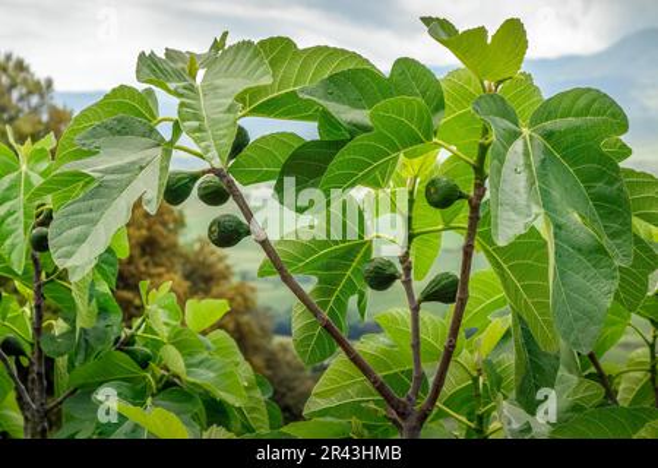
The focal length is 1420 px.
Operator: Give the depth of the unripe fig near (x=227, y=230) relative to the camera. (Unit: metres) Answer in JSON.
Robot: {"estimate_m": 1.46}
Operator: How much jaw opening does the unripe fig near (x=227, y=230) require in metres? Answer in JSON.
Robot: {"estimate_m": 0.03}
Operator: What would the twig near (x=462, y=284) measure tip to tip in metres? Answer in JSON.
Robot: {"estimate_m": 0.30}
